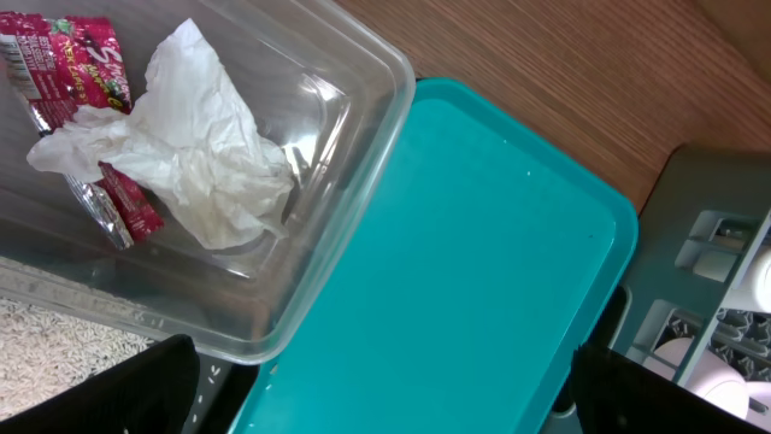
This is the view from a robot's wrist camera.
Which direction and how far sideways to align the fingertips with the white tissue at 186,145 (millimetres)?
left: 121 mm
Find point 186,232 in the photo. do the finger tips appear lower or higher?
lower
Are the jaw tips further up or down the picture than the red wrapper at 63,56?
down
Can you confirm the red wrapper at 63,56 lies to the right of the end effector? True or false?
false
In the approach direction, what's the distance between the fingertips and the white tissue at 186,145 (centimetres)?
16.0 cm
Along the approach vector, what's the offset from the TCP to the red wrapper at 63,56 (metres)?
0.167 m
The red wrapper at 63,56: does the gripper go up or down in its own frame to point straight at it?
up
